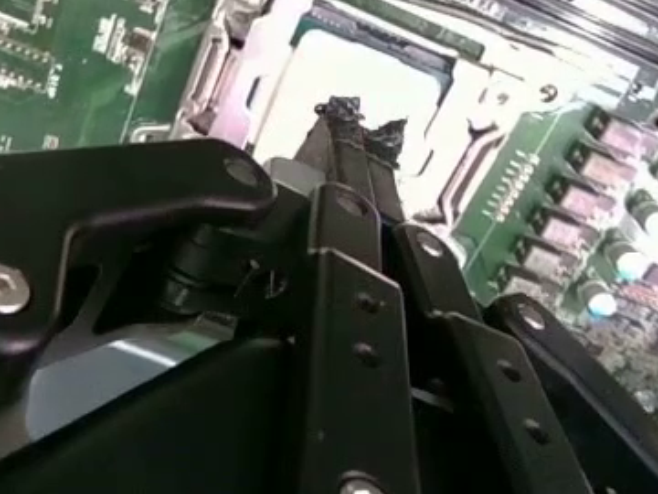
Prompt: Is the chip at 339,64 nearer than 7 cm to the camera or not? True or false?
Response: False

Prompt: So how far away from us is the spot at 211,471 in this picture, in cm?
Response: Roughly 6.9 cm from the viewpoint.

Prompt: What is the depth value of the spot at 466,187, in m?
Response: 0.202 m, roughly.

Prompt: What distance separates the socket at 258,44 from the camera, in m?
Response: Roughly 0.179 m.

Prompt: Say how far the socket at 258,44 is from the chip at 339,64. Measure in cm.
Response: Best guess: 2.1 cm.

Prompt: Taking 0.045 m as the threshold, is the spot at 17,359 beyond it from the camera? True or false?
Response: True

